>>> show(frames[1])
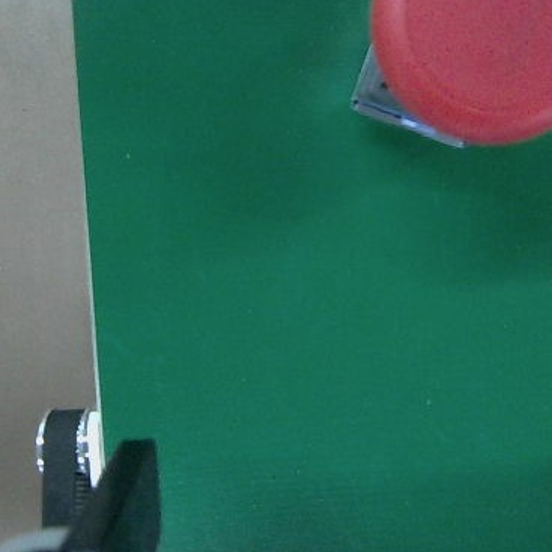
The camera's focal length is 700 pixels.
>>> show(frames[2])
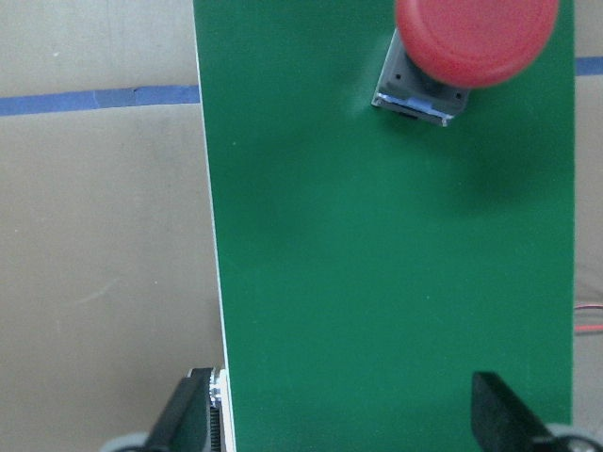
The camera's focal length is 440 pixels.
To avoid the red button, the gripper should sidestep left.
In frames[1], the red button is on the right.
